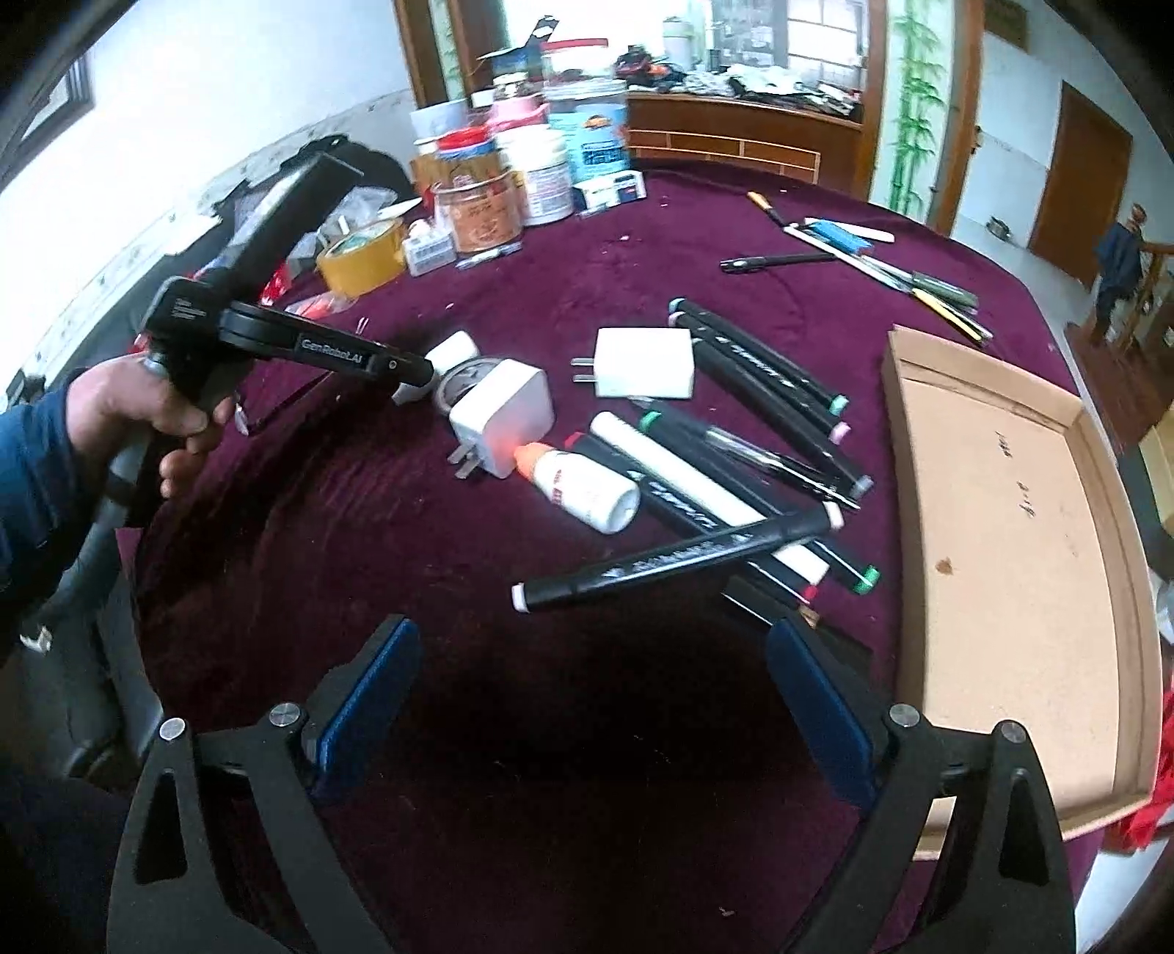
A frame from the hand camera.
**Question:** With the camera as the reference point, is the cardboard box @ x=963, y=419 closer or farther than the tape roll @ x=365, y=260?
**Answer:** closer

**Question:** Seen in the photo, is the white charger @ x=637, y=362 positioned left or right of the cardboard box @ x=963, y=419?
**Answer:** left

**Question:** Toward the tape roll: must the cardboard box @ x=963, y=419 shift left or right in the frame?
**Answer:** left

